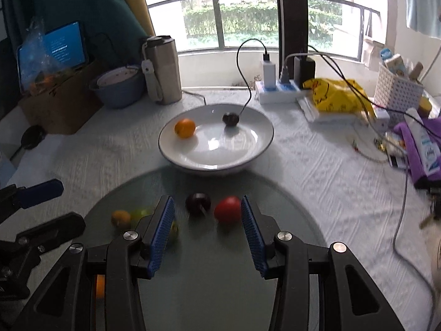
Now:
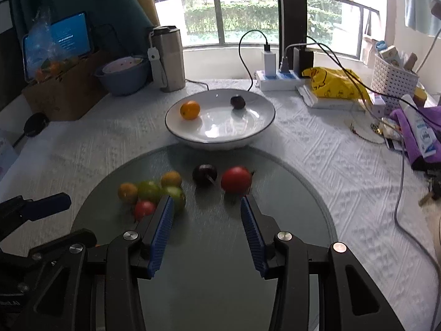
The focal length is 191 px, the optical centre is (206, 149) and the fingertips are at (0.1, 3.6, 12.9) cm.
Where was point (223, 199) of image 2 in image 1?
[216, 231]
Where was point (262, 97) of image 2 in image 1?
[260, 113]
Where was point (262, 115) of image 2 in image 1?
[260, 135]
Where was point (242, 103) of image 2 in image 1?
[239, 122]
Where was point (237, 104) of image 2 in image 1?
[233, 123]
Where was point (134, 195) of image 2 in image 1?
[127, 224]
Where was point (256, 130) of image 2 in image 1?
[253, 154]
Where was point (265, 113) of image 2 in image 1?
[263, 133]
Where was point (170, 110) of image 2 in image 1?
[164, 128]
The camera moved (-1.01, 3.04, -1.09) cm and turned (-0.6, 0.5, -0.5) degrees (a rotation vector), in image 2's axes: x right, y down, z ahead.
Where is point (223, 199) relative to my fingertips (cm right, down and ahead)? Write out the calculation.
In image 1: (216, 231)
Lens distortion: too large to triangulate
Estimated depth: about 21.2 cm
Right of the camera: about 1.9 cm
Down from the camera: about 5.7 cm
Offset = (right, down, depth) - fingertips = (1.9, 5.7, 21.2) - (0.1, 3.6, 12.9) = (1.8, 2.1, 8.3) cm
Would the fingertips close on that exact spot? no
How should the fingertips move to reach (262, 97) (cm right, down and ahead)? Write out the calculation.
In image 1: (260, 113)
Lens distortion: too large to triangulate
Estimated depth: about 32.3 cm
Right of the camera: about 10.0 cm
Down from the camera: about -9.3 cm
Offset = (right, down, depth) - fingertips = (10.0, -9.3, 32.3) - (0.1, 3.6, 12.9) = (9.9, -12.9, 19.4) cm
Would the fingertips close on that exact spot? no
